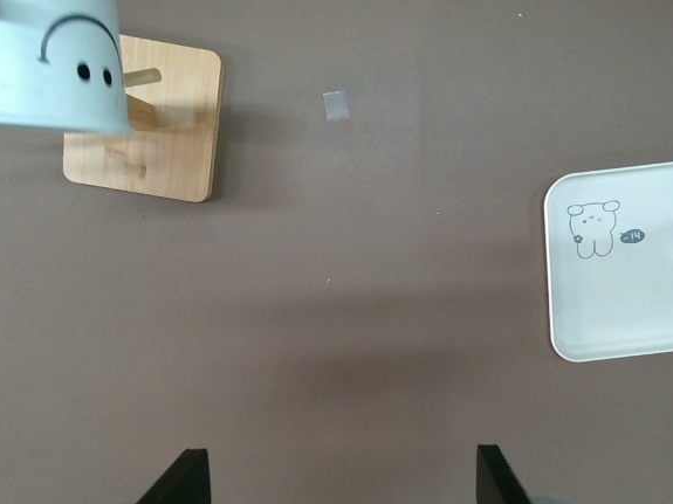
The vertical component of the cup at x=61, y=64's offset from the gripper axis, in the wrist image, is 16.8cm up.
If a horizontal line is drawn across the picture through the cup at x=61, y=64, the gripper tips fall below it.
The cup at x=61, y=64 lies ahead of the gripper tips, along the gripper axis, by 7.9cm.
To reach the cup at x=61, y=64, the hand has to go left.
